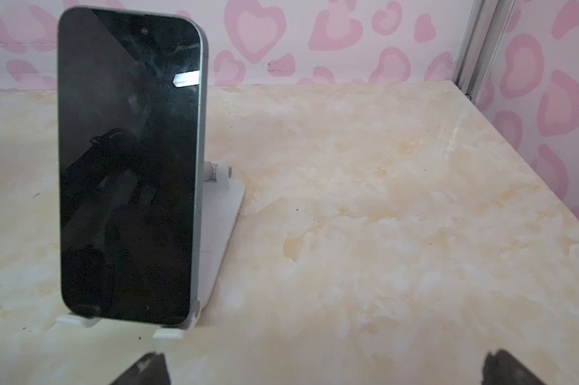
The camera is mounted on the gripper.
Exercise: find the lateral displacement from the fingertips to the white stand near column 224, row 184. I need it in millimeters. left by 75
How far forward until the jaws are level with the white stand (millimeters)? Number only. 171
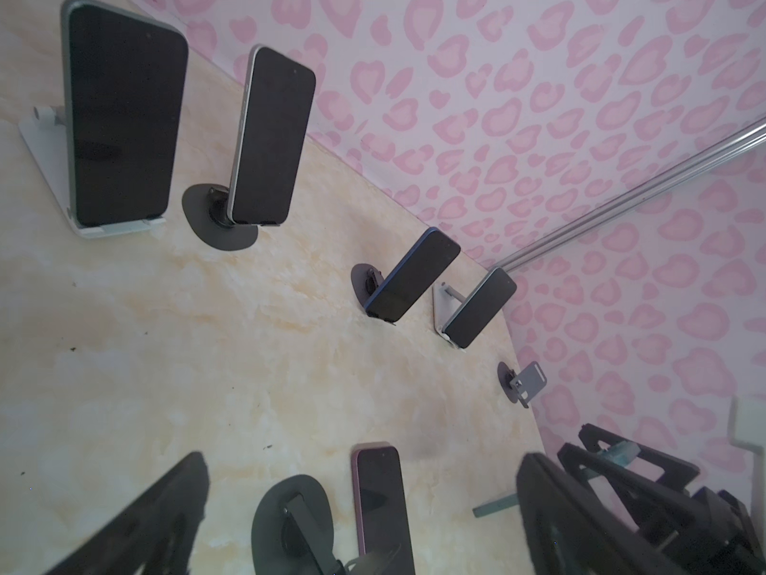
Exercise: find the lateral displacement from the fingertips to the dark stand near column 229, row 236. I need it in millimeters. left by 146
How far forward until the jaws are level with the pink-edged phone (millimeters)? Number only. 138
